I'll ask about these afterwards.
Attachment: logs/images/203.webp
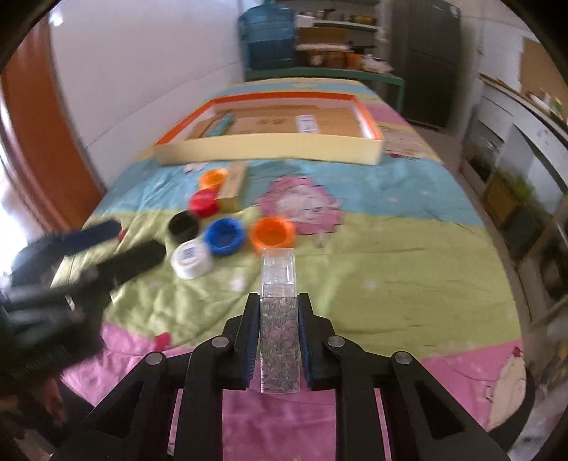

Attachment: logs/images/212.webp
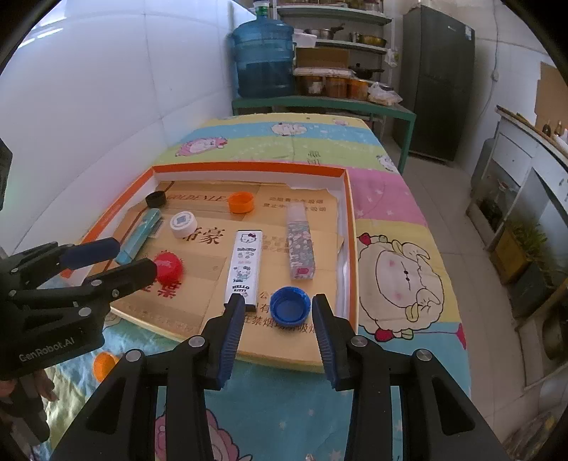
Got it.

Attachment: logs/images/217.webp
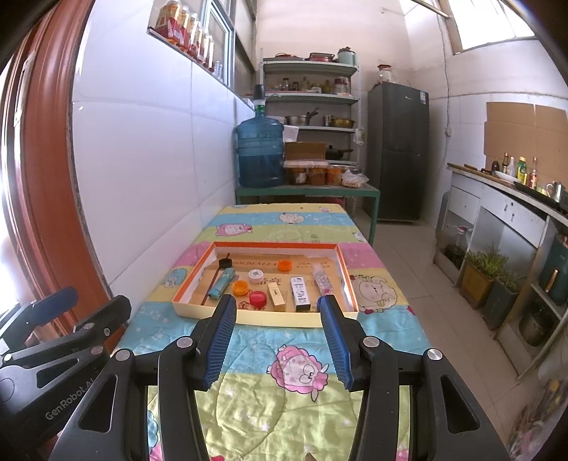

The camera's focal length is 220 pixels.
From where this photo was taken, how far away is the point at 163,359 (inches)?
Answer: The point at 163,359 sits about 2.5 in away.
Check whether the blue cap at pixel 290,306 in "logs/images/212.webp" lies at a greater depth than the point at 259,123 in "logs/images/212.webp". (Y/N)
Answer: N.
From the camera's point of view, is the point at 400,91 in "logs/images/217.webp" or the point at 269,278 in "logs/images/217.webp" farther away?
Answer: The point at 400,91 in "logs/images/217.webp" is more distant.
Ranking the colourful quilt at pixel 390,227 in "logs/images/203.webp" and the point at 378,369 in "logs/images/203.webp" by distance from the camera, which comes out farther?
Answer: The colourful quilt at pixel 390,227 in "logs/images/203.webp", I'd say.
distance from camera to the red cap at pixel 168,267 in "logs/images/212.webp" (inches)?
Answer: Maybe 7.2 in.
